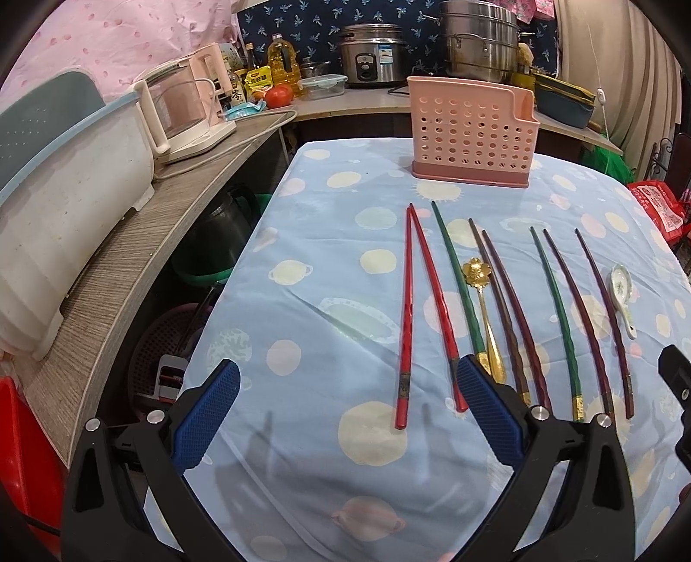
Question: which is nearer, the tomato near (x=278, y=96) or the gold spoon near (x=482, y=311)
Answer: The gold spoon.

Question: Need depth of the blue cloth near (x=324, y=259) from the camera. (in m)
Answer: Around 0.271 m.

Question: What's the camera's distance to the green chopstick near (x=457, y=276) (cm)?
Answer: Around 23.1 cm.

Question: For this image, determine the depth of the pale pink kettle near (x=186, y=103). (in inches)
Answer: Around 17.6 in.

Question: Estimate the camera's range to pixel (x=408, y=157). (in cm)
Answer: Around 41.1 cm.

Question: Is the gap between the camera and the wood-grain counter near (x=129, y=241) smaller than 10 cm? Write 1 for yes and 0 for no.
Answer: 0

